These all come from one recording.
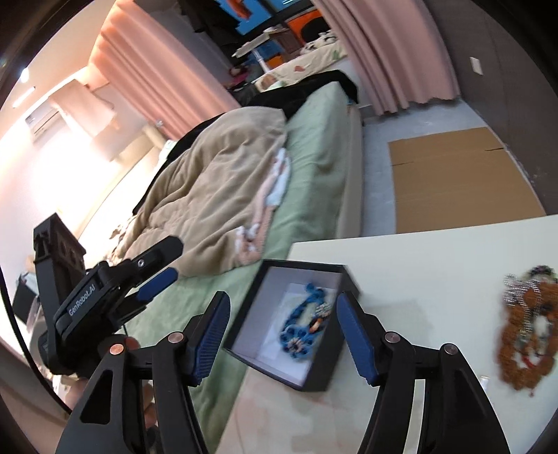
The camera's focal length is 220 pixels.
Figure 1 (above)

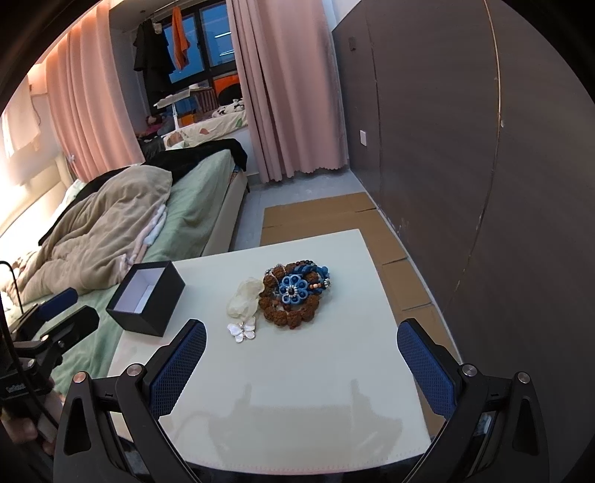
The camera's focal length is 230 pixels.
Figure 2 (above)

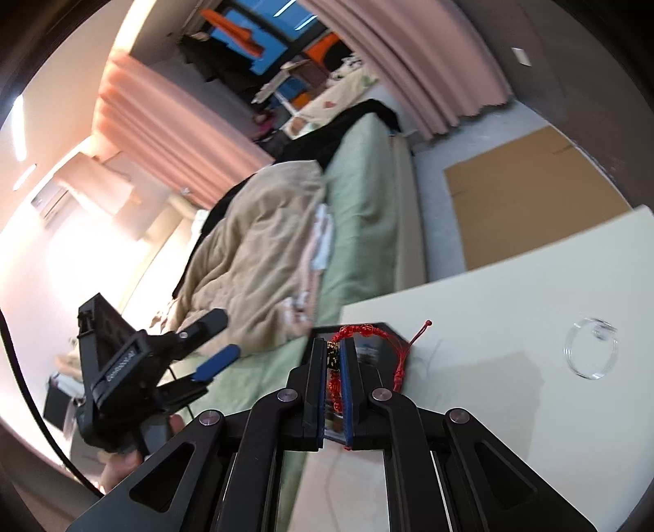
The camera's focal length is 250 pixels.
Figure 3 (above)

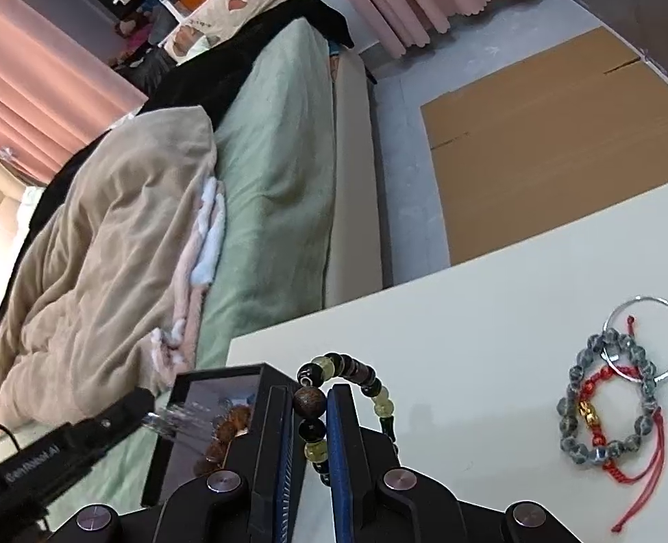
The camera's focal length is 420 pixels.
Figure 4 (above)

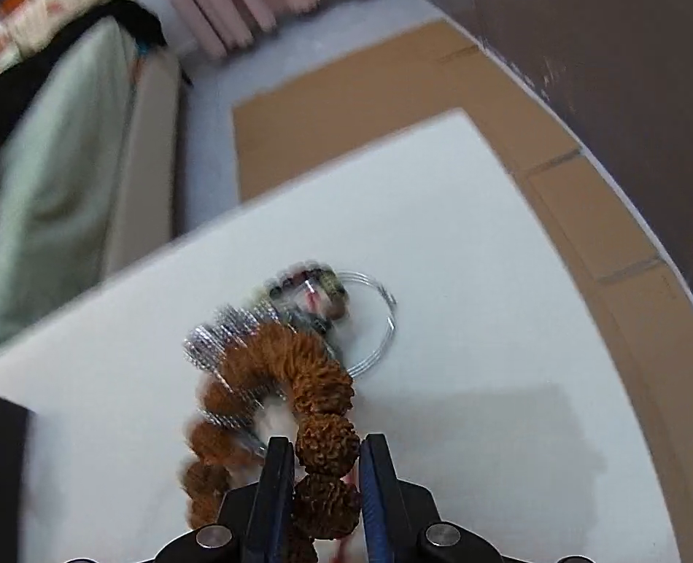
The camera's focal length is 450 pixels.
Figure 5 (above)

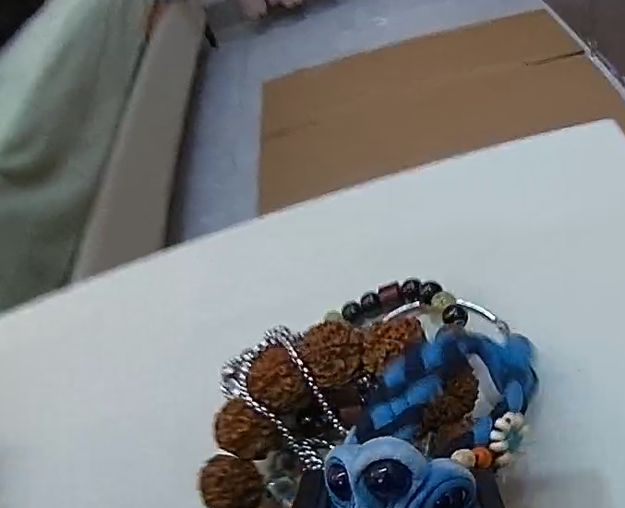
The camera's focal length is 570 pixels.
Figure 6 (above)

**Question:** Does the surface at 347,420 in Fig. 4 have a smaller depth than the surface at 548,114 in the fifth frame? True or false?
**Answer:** True

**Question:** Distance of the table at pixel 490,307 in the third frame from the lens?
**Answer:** 20.9 cm

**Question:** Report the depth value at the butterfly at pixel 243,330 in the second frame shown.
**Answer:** 29.2 cm

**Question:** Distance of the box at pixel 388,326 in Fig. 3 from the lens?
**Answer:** 22.4 cm

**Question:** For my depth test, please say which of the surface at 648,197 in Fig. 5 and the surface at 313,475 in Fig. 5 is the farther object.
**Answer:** The surface at 648,197 in Fig. 5

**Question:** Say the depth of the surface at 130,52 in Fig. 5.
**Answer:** 99.3 cm

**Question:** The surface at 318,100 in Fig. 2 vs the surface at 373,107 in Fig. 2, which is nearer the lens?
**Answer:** The surface at 373,107 in Fig. 2

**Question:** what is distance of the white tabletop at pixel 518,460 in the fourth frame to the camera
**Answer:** 19.2 cm

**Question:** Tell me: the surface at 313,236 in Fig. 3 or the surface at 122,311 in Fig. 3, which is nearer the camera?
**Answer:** The surface at 313,236 in Fig. 3

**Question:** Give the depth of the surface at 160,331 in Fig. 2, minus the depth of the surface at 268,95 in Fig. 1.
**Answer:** -67.2 cm

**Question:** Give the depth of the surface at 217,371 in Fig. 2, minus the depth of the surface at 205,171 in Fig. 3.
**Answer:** -157.5 cm

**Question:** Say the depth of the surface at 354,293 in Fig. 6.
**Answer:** 20.6 cm

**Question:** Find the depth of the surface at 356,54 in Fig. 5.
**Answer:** 116.1 cm

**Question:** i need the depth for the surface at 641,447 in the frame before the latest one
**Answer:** 12.0 cm

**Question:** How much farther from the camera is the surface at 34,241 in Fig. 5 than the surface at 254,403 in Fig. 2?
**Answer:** 27.0 cm

